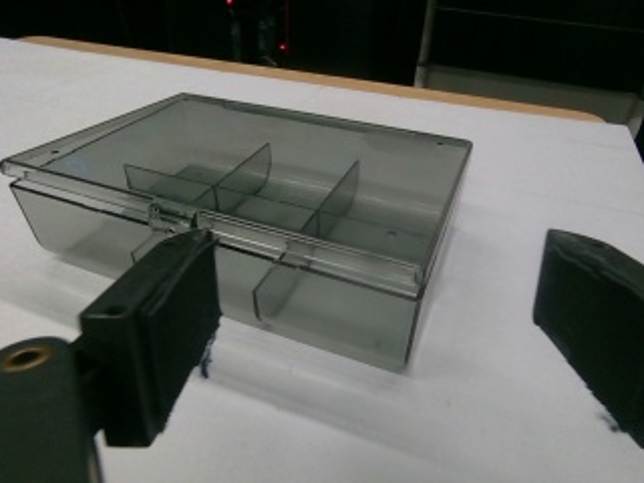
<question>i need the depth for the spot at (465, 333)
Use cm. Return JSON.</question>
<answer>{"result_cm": 18.6}</answer>
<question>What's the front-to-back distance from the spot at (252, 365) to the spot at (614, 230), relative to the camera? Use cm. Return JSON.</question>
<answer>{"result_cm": 7.7}</answer>
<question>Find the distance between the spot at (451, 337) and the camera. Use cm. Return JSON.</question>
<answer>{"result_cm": 18.5}</answer>
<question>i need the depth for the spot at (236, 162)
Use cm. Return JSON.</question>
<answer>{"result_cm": 28.5}</answer>
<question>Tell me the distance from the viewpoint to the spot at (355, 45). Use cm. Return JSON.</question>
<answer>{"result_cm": 165.8}</answer>
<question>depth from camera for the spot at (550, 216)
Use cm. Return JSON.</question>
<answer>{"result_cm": 26.1}</answer>
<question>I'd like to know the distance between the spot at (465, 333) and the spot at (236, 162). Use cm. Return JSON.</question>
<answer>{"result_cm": 17.8}</answer>
